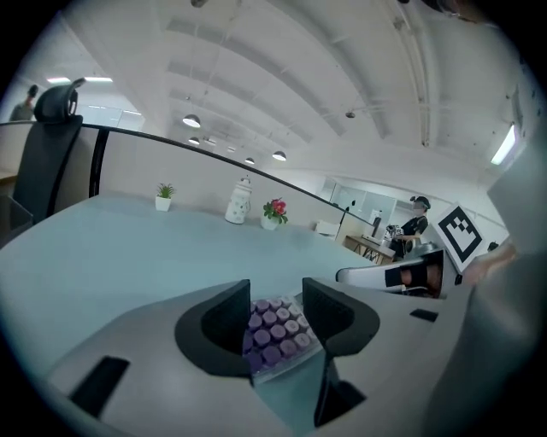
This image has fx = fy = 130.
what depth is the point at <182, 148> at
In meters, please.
I'd estimate 0.409 m.

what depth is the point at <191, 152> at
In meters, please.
I'd estimate 0.436 m.

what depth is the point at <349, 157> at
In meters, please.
I'd estimate 3.703 m.

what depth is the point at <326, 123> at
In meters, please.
I'd estimate 3.308 m.

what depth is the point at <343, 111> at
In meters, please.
I'd estimate 2.580 m.

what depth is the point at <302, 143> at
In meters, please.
I'd estimate 4.845 m.

